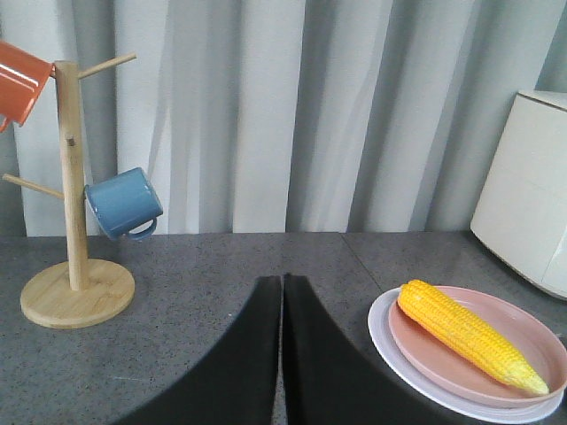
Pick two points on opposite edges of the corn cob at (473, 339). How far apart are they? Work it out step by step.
True size ≈ 4.8 cm
Endpoints: (462, 356), (486, 322)
Size in the image = √((486 - 462)² + (356 - 322)²) = 42 px
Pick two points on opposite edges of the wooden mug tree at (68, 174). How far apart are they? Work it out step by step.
True size ≈ 29.3 cm
Endpoints: (68, 328), (69, 61)
Size in the image = √((69 - 68)² + (328 - 61)²) = 267 px
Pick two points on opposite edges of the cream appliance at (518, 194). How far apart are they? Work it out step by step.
True size ≈ 30.9 cm
Endpoints: (518, 92), (518, 272)
Size in the image = 272 - 92 = 180 px
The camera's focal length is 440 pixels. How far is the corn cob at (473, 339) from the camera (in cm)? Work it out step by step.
Depth = focal length × true size / size in the image = 440 × 4.8 / 42 = 50.3 cm
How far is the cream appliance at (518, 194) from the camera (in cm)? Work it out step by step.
Depth = focal length × true size / size in the image = 440 × 30.9 / 180 = 75.5 cm
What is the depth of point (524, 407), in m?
0.457
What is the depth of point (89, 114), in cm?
64.3
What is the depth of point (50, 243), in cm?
64.7
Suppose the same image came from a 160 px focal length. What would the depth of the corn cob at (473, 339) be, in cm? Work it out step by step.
Depth = focal length × true size / size in the image = 160 × 4.8 / 42 = 18.3 cm
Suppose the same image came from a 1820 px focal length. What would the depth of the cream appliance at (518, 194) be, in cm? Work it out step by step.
Depth = focal length × true size / size in the image = 1820 × 30.9 / 180 = 312.4 cm
